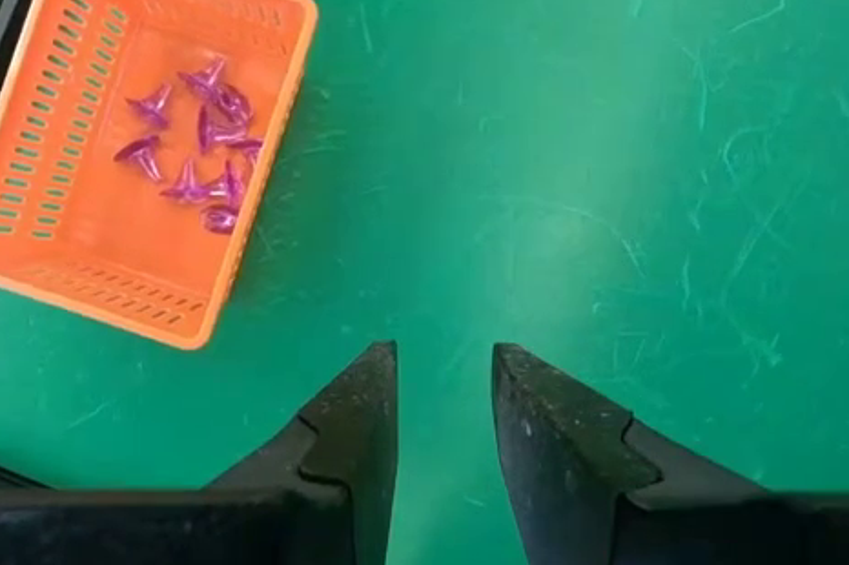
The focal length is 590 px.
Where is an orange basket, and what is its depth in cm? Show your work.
Pixel: (22, 168)
Opposite edges: (3, 89), (268, 180)
Apparent span = sqrt((268 - 3)^2 + (180 - 89)^2) = 280 px
Actual span ≈ 11.7 cm
Distance from the camera = focal length * actual span / apparent span = 590 * 11.7 / 280 = 24.7 cm
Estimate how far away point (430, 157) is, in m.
0.30
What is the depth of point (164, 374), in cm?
29.5
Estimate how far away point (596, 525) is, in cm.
6.4
